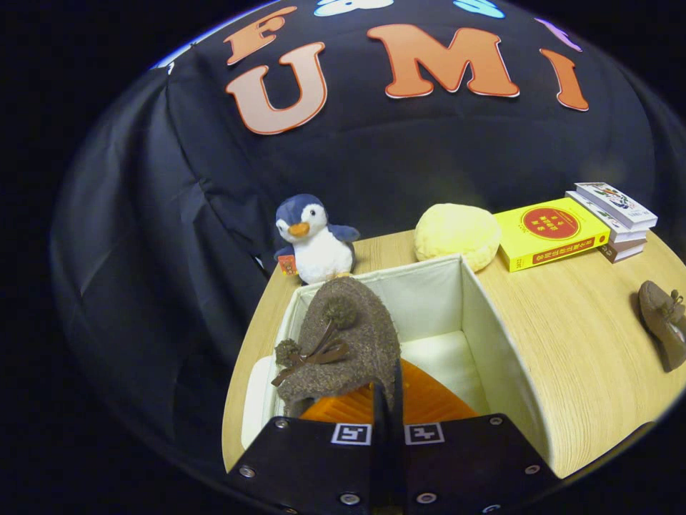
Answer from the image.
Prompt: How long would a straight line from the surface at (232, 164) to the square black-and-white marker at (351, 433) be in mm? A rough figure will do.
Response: 794

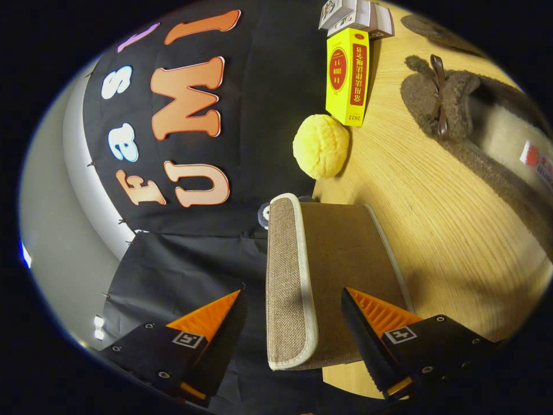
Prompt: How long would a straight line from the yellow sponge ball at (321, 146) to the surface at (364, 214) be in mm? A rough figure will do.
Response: 196

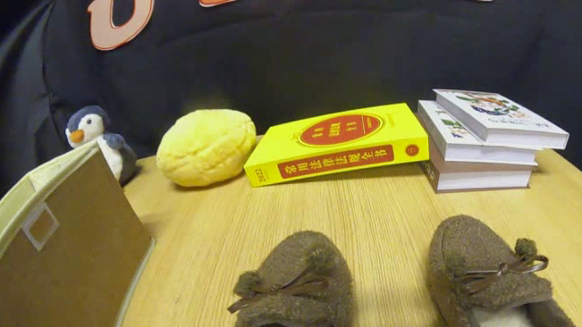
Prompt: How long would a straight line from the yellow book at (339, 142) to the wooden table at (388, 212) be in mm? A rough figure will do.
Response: 137

